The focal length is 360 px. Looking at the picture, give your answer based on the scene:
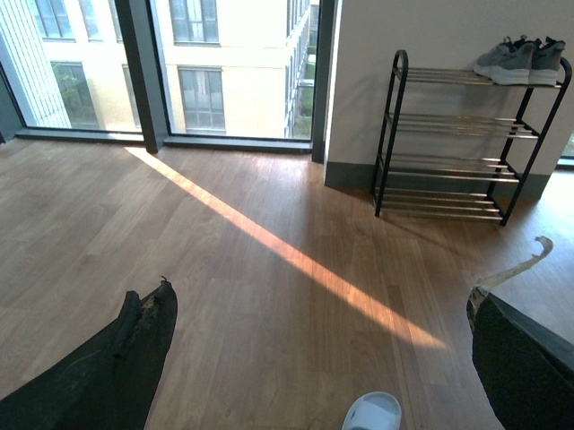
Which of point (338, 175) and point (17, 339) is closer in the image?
point (17, 339)

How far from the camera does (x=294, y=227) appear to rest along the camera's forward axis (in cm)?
120.4

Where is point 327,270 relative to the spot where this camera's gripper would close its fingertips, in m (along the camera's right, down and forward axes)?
(0.108, 0.123, 0.919)

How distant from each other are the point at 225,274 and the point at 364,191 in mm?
698

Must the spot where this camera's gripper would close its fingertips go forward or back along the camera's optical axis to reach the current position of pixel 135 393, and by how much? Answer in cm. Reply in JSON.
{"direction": "back", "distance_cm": 2.3}

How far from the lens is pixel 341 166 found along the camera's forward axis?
142.6 centimetres

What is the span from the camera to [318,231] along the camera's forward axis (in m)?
1.185

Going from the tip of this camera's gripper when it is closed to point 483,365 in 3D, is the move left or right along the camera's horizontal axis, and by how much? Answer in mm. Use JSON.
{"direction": "right", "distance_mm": 41}

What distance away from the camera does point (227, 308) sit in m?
0.899

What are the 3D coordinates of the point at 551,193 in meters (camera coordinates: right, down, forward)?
(1.065, -0.106, 1.429)

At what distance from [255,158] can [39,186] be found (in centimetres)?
89.7

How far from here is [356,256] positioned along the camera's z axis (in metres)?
1.073

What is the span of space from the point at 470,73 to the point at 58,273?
4.594ft

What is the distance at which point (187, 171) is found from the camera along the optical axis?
1558 millimetres

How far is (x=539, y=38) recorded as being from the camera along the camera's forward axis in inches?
43.32

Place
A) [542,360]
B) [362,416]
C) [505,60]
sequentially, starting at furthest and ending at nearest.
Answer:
[505,60] → [362,416] → [542,360]

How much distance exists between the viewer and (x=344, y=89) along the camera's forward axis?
4.149 feet

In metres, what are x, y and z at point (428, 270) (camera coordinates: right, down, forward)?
(0.406, 0.146, 1.025)

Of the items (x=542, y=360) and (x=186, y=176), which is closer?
(x=542, y=360)

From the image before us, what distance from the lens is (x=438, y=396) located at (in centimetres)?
72.3

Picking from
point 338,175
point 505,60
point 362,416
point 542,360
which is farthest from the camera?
point 338,175

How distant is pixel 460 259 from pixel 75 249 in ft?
3.846

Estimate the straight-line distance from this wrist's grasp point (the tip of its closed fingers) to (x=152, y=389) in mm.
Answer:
49

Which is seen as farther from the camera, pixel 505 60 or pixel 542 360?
pixel 505 60

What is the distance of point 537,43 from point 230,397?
4.105 ft

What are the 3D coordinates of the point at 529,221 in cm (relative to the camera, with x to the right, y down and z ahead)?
(86.0, 0.5, 125.6)

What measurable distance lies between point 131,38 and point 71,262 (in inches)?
37.88
